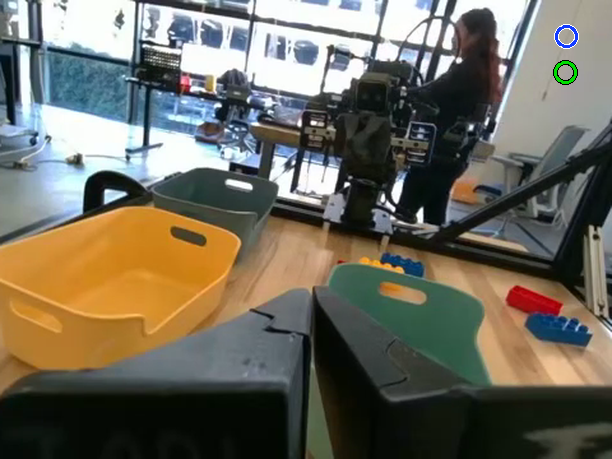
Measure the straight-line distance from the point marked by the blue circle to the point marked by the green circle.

Straight line: 0.28 meters.

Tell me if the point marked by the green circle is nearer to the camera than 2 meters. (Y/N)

N

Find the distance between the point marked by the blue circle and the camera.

It's about 3.54 meters away.

